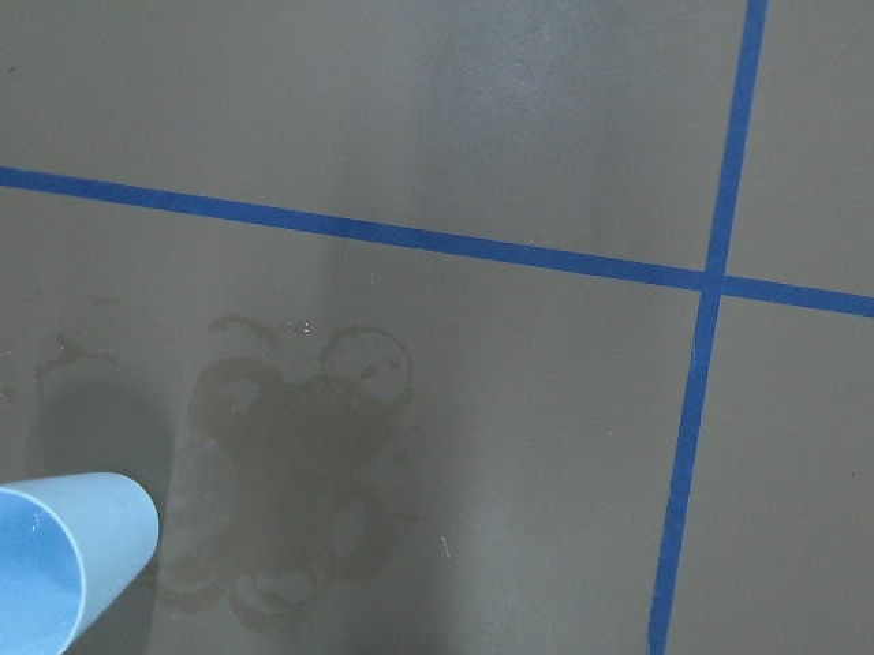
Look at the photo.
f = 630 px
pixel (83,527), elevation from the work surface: 7 cm
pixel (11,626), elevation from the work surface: 6 cm
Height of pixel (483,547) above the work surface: 0 cm
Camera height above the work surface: 32 cm
